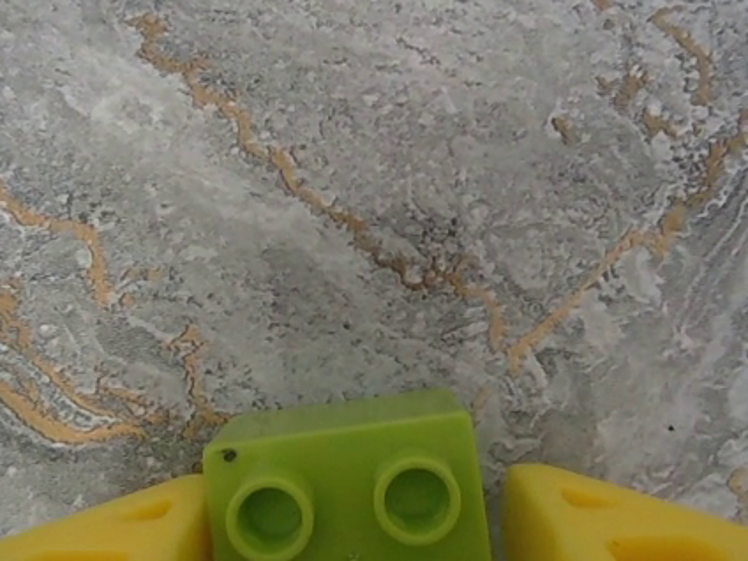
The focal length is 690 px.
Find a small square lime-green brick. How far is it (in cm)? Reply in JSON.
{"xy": [350, 538], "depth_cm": 7.7}
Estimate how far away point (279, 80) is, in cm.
10.1
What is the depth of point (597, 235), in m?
0.10
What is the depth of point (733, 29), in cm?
10.2
